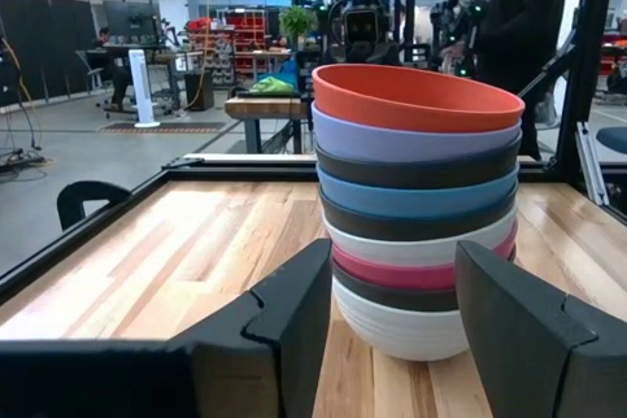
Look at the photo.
(1) The lavender bowl at (352,140) or the white bowl at (416,335): which one is nearer the fingertips?
Solution: the lavender bowl
